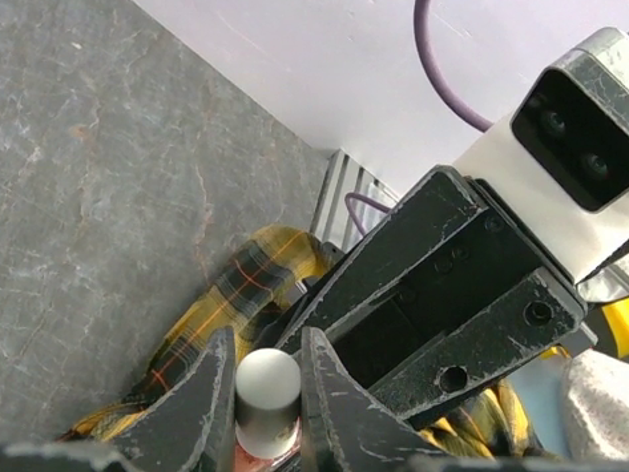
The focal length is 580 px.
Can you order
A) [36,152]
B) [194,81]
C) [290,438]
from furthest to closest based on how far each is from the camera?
[194,81] → [36,152] → [290,438]

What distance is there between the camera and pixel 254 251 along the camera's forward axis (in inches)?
20.79

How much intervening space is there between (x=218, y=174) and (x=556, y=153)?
491mm

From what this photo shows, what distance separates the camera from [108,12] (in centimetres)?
67.4

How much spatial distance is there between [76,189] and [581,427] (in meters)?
0.700

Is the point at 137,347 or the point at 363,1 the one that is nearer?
the point at 137,347

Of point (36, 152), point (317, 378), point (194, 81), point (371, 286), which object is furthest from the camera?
point (194, 81)

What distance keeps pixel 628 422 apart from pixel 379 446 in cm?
81.6

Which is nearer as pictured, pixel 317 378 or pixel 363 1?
pixel 317 378

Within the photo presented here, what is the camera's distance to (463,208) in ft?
0.618

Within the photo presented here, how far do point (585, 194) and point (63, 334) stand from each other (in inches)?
14.42

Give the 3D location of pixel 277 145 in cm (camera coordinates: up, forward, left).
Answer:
(11.7, 75.5, 5.0)

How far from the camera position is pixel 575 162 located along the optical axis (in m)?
0.186

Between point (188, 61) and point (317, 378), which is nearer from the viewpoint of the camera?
point (317, 378)

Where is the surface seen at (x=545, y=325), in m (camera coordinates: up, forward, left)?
(-0.028, 0.179, -0.071)

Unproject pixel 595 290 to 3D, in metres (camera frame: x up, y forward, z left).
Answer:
(-0.143, 1.521, -0.723)

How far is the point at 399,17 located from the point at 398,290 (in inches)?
23.32

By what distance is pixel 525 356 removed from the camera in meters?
0.180

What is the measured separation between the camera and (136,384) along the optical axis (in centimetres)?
43.1

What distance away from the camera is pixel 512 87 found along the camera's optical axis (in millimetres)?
754

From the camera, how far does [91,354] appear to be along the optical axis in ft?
1.384

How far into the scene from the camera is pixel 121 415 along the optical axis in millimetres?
357

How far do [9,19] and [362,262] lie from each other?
0.537 m
